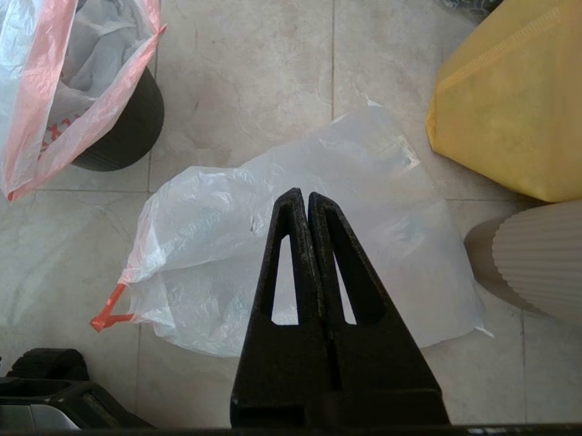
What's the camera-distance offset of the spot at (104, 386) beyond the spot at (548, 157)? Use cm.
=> Approximately 8cm.
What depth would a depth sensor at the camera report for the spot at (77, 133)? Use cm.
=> Approximately 35cm.
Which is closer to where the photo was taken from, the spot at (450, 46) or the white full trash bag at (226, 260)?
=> The white full trash bag at (226, 260).
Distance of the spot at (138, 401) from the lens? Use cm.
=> Approximately 60cm.
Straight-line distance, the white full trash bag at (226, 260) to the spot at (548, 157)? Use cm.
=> Approximately 44cm.
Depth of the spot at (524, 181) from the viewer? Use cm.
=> Approximately 57cm.
